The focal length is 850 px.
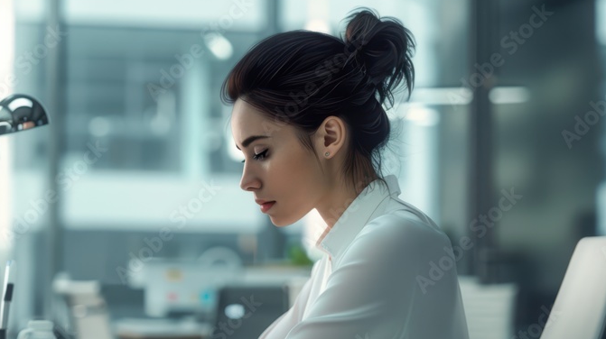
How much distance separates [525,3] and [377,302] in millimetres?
4742

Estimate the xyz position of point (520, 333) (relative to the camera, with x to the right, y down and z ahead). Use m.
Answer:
(1.31, 0.99, 5.17)

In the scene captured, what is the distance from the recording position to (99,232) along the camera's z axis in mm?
5683

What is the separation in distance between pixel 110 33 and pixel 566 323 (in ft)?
16.1

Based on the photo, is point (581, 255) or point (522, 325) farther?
point (522, 325)

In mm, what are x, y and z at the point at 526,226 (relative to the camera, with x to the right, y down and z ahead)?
(1406, 362, 5418)

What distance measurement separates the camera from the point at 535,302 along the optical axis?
17.5ft

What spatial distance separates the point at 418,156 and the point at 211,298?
1.77m

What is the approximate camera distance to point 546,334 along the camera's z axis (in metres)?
1.42

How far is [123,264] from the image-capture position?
5732 millimetres

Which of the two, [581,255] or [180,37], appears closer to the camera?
[581,255]

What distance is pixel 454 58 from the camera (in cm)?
590

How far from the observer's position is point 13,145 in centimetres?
552

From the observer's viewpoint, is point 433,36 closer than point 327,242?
No

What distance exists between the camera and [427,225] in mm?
1315

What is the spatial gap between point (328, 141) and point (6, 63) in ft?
14.9

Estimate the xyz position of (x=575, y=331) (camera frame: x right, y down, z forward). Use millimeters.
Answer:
(427, 255, 1354)

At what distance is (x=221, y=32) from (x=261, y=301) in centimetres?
321

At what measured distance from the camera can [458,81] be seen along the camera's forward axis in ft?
19.0

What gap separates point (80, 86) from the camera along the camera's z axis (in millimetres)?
5766

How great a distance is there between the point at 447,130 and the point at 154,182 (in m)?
2.05
